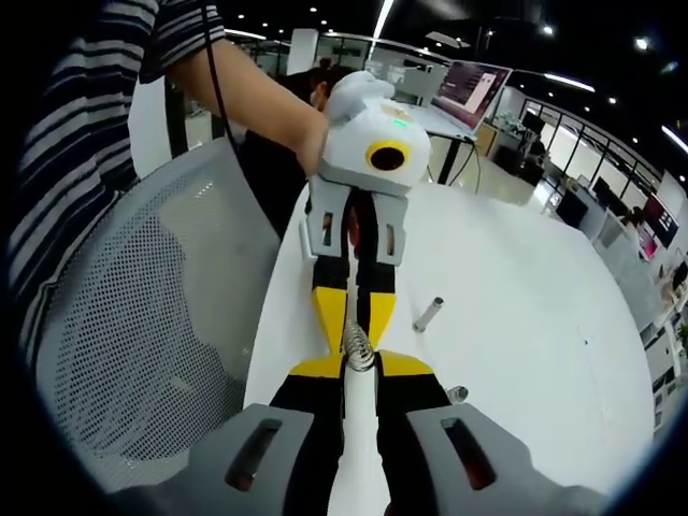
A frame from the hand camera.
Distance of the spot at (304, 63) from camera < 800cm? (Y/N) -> Y
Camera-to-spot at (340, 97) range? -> 13.0cm
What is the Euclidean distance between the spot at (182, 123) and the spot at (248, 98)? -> 235.8cm
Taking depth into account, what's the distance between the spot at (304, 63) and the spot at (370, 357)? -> 600.8cm
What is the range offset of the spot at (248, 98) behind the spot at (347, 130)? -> 5.5cm
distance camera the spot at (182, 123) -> 149.6cm
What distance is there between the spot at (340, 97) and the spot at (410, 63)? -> 581.3cm
